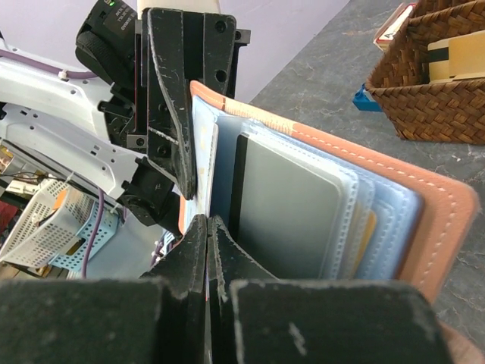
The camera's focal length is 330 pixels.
Right or left: which way to slide the gripper toward the card holder located at (450, 199)? Right
